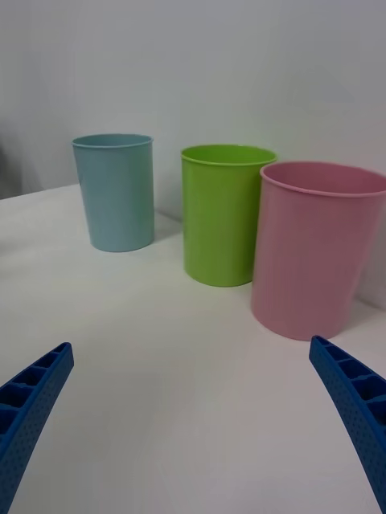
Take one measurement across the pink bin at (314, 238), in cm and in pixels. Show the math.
True size ≈ 25.6 cm
Edge pixels: (312, 335), (324, 163)
Apparent size = √((324 - 312)² + (335 - 163)²) = 172 px
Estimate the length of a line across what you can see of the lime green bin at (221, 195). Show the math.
True size ≈ 26.5 cm
Edge pixels: (229, 144), (229, 286)
Apparent size = 286 - 144 = 142 px
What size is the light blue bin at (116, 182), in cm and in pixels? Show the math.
True size ≈ 25.7 cm
Edge pixels: (112, 134), (115, 250)
Apparent size = √((115 - 112)² + (250 - 134)²) = 116 px
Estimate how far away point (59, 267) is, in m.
0.63
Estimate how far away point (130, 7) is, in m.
0.69
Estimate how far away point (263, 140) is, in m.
0.57
